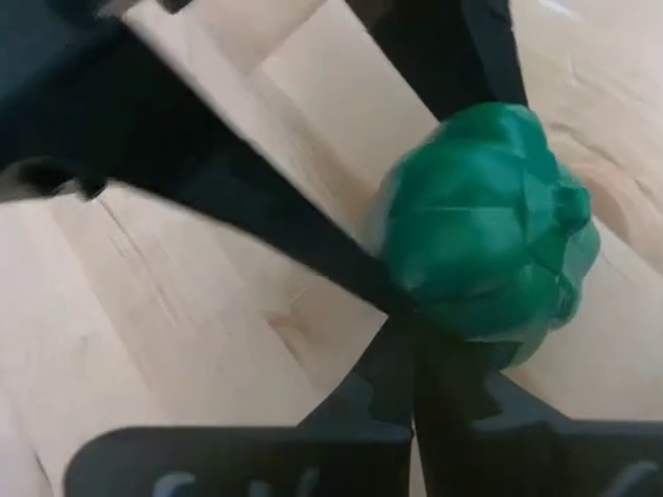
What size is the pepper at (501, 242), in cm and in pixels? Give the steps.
Actual size ~ 4.5 cm
Opposite edges: (419, 147), (568, 319)
Apparent size = sqrt((568 - 419)**2 + (319 - 147)**2) = 228 px
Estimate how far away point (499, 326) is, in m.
0.082
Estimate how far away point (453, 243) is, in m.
0.076
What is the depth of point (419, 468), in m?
0.119
